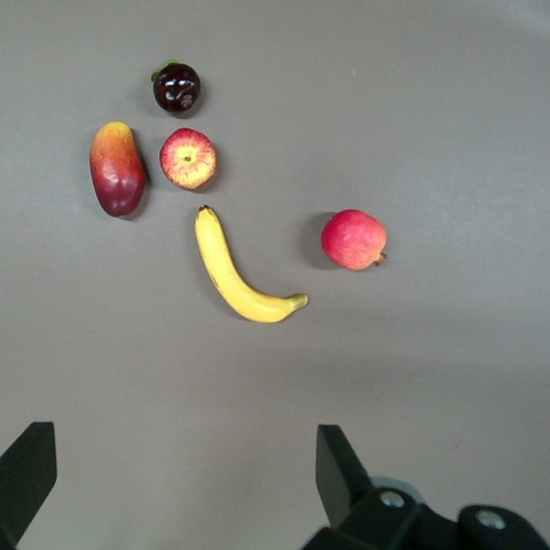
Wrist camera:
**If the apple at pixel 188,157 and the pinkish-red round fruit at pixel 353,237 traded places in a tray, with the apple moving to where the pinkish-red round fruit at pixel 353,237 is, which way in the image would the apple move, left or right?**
right

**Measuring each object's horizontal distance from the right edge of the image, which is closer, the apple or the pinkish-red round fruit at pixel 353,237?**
the pinkish-red round fruit

